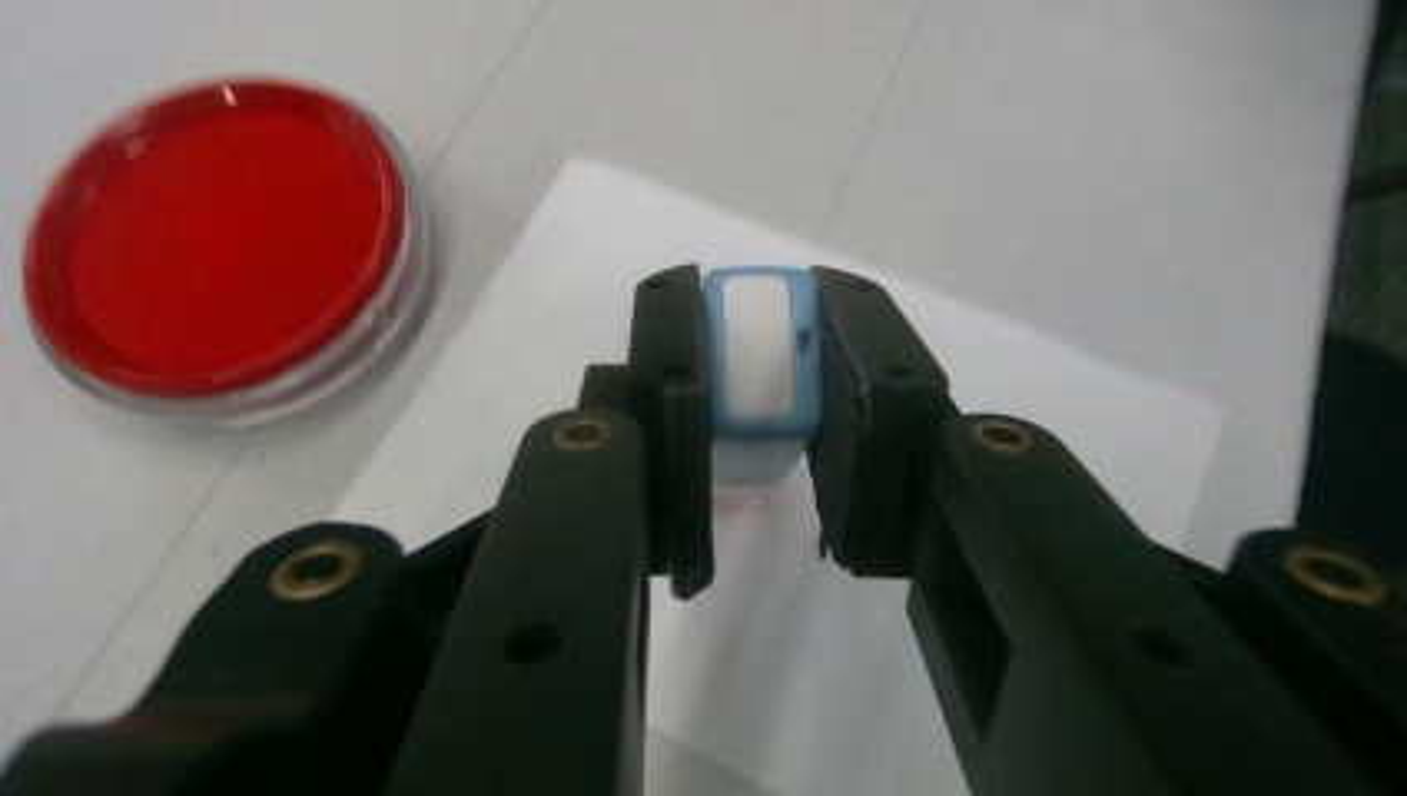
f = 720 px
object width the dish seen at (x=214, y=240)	0.074m
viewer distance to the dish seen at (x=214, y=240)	0.150m
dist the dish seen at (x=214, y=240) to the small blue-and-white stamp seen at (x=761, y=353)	0.123m
